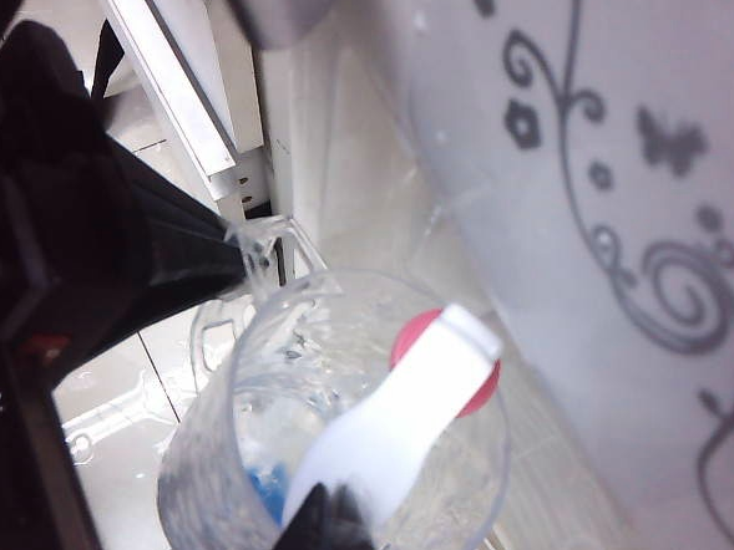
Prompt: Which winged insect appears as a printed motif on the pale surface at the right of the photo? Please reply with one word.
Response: Butterfly

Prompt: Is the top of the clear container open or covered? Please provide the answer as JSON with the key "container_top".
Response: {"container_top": "open"}

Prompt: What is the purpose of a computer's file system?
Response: A file system organises how data is stored, named and retrieved on a storage device.

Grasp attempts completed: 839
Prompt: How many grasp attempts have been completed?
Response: A total of 839 grasp attempts have been completed.

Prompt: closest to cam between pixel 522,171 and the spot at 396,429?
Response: Pixel 522,171.

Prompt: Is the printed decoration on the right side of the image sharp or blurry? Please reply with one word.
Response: Blurry

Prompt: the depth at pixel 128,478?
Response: 38.4 inches.

